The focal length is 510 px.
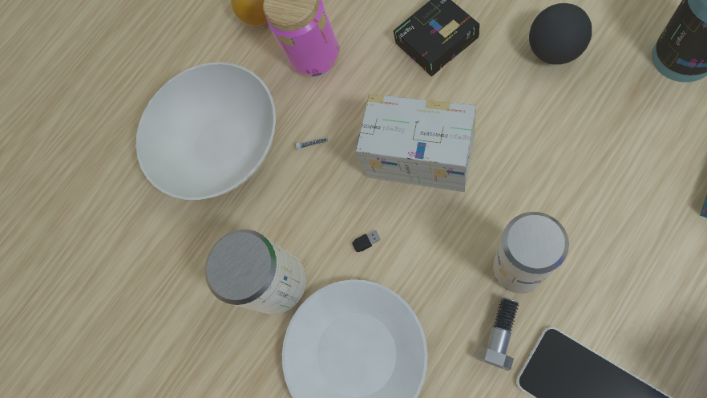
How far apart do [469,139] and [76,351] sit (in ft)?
1.723

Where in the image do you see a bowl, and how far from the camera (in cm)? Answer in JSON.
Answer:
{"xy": [206, 131], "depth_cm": 67.1}

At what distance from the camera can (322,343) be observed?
0.558 metres

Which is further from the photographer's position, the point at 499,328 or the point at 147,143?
the point at 147,143

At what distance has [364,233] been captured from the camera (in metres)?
0.591

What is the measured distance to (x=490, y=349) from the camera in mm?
498

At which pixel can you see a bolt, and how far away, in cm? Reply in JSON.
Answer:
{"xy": [310, 143], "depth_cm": 63.3}

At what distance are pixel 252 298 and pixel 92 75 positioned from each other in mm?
476

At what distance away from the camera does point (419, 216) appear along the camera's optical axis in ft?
1.917

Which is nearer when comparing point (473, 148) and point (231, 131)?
point (473, 148)

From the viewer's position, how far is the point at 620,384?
48.7 cm

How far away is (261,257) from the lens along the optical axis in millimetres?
489

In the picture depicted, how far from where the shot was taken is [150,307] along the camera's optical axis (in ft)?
2.021

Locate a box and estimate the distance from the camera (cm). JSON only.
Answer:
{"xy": [417, 141], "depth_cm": 52.4}

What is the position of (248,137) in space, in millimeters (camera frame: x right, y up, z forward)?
(-135, 79, 655)

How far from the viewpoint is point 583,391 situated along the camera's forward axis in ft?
1.613

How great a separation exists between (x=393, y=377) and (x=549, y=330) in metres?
0.165

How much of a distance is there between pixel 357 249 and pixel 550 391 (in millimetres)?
243

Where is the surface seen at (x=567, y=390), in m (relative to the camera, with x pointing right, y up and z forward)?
(0.207, -0.186, 0.495)

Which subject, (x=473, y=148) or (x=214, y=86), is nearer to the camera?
(x=473, y=148)
